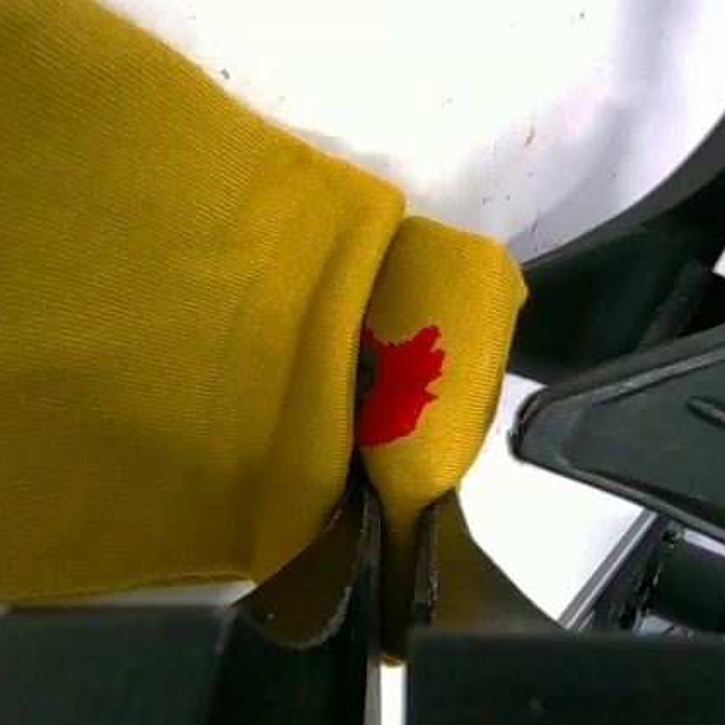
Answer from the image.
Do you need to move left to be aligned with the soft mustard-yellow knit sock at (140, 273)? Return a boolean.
true
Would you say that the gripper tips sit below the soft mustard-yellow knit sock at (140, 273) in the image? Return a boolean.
true
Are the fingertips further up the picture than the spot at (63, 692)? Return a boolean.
true
